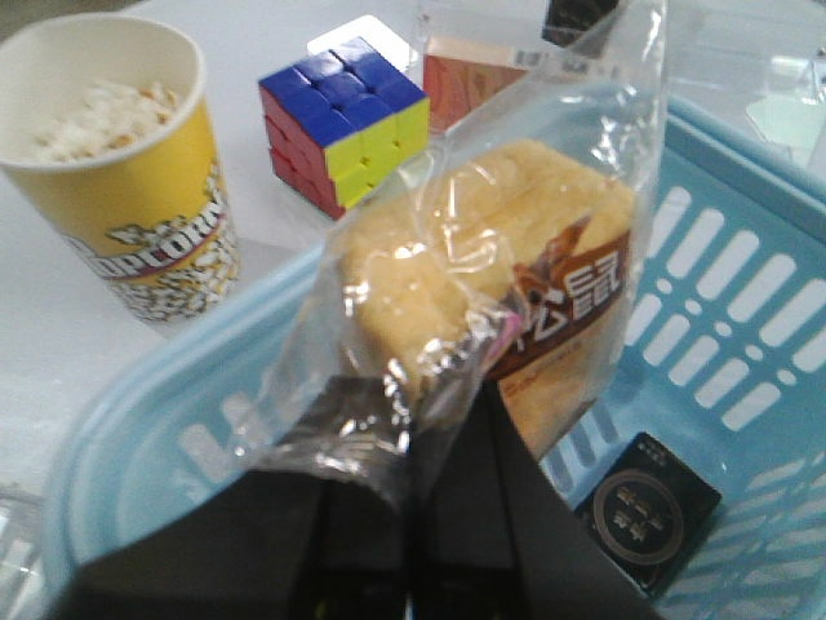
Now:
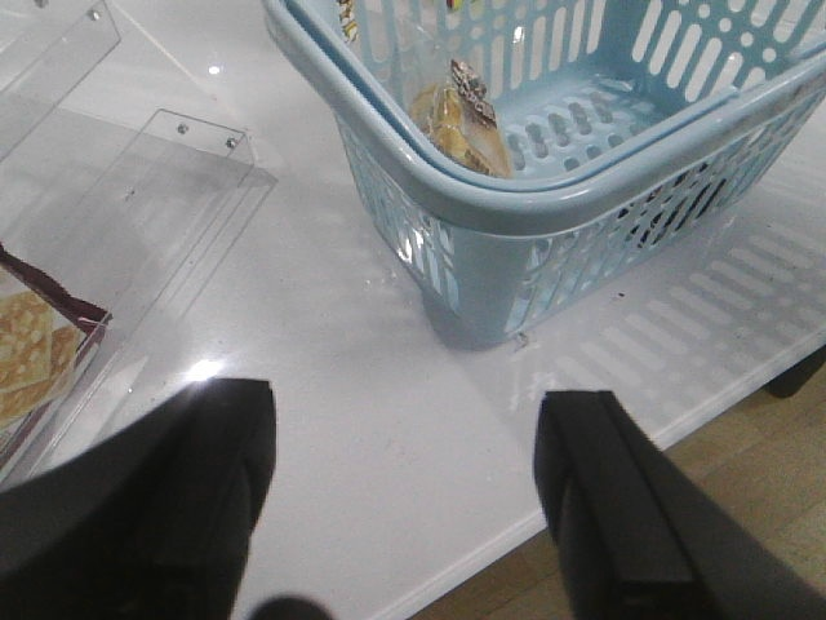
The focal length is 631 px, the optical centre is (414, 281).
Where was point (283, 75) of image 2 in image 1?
[134, 358]
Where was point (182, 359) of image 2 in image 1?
out of view
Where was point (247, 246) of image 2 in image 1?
out of view
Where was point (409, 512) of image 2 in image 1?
out of view
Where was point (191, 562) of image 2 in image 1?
on the gripper
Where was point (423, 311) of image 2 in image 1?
out of view
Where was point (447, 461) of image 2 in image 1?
out of view
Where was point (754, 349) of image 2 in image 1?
out of view
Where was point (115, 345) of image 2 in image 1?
out of view
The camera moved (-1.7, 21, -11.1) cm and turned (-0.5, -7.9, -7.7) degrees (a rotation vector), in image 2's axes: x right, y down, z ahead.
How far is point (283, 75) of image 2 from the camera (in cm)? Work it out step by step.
Same point in image 1: (134, 358)
Lens distortion: small
With the camera's turn undone = (134, 358) rotated by (0.5, 7.9, 7.7) degrees = (226, 318)
Parallax in y = 318 - 75 = 243 px
Pixels from centre = 318 - 281 = 37 px
Depth = (focal length * move down - pixels from centre * move ahead) / parallax = (631 * 21 - 37 * (-11.1)) / 243 = (13251 - (-410.7)) / 243 = 13661.7 / 243 = 56.2 cm
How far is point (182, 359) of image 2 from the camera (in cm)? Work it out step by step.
Same point in image 1: out of view, so can't triangulate
Depth by eye ≈ 41.4 cm
